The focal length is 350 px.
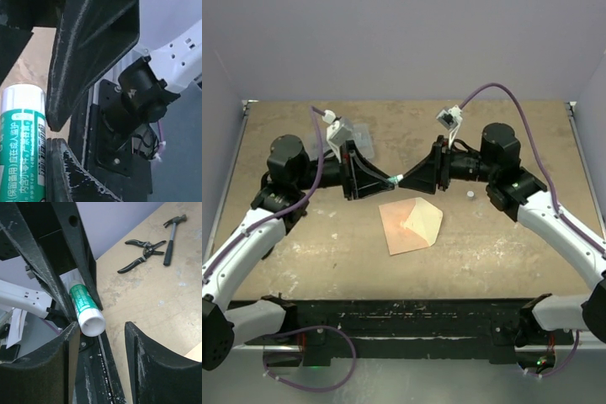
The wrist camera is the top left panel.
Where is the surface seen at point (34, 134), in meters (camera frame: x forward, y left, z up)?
(0.136, 0.026, -0.013)

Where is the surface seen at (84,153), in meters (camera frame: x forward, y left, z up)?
(0.585, 0.029, -0.086)

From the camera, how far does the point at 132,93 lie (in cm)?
57.6

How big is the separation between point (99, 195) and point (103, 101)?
57.2cm

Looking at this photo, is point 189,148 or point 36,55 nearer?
point 36,55

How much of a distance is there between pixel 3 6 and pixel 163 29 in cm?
72.0

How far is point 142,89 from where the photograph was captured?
563 millimetres

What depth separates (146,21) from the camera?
842 millimetres

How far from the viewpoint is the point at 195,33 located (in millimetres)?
506

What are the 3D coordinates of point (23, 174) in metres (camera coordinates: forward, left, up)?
(0.125, 0.028, -0.026)

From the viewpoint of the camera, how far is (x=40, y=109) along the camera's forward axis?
144 millimetres

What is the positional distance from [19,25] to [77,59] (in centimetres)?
5.2

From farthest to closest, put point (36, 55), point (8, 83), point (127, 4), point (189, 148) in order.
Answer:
point (189, 148)
point (36, 55)
point (8, 83)
point (127, 4)

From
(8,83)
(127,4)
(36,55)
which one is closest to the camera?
(127,4)

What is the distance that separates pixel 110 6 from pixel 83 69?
0.111ft

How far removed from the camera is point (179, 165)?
692 mm

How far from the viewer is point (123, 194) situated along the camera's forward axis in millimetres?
573

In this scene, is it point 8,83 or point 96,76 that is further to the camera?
point 8,83

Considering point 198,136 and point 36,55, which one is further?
point 198,136

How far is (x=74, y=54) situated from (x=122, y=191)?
454 millimetres

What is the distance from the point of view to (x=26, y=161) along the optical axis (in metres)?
0.13

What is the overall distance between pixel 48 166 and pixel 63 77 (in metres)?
0.04

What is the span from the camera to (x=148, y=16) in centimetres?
83.4
